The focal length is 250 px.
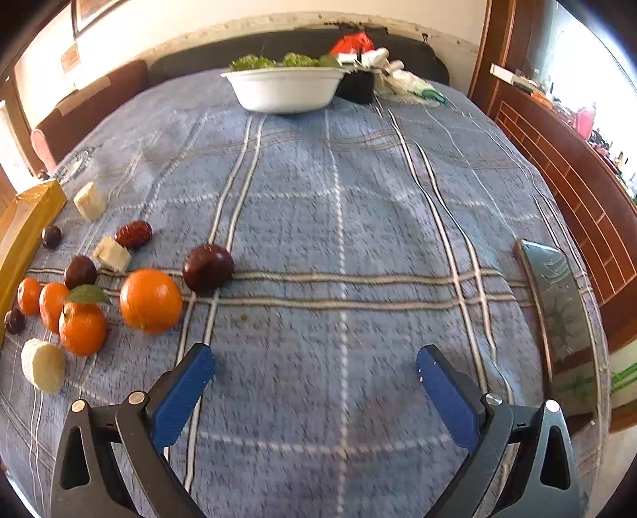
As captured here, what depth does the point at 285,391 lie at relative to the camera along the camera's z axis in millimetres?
103

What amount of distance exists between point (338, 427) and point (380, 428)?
0.019 metres

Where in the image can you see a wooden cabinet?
[577, 175]

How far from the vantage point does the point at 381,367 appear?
10.8 cm

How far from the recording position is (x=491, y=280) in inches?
4.67

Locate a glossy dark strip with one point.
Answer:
(557,315)

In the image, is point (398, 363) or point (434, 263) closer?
point (398, 363)

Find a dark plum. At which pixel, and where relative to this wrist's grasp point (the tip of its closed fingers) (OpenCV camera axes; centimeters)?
(207, 268), offset (-5.6, -4.0, -1.3)

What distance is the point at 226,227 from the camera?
154 millimetres

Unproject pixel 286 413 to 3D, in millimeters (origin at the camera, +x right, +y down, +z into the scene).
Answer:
(-13, 62, 97)

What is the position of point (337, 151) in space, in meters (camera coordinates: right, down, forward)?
(0.019, -0.108, 0.196)

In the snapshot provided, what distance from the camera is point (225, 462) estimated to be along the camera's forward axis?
0.082 metres

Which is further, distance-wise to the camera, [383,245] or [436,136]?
[436,136]

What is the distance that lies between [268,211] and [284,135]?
10.3 cm

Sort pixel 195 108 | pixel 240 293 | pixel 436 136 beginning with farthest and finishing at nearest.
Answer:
pixel 195 108, pixel 436 136, pixel 240 293

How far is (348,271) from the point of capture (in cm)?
13.5

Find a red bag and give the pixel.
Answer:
[352, 42]

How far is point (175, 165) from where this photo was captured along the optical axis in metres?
0.199

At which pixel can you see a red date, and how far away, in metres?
(134, 234), 0.137 metres

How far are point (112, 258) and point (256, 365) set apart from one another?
11.8 centimetres

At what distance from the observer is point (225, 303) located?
126 mm

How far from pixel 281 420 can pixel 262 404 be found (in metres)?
0.011
